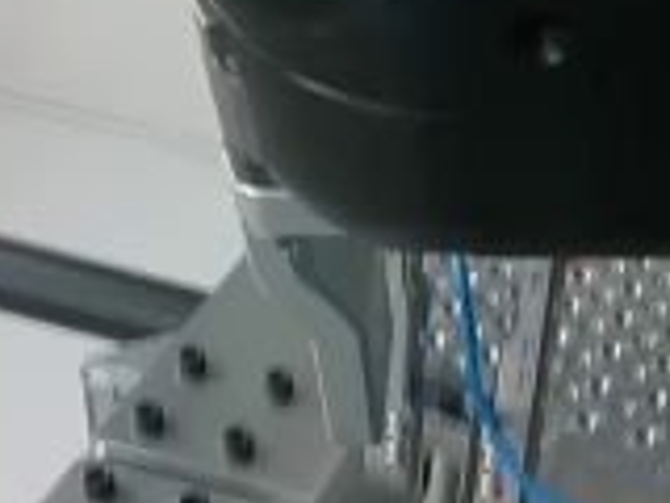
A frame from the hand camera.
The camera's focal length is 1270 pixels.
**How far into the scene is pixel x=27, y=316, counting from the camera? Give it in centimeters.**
52.4 centimeters

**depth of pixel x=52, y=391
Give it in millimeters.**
1469 millimeters

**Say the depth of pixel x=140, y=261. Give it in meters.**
1.655 meters

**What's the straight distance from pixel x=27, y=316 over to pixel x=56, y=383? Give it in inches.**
38.8 inches

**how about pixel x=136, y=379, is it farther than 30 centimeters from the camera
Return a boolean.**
True

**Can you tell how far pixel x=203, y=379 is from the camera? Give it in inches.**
16.8 inches

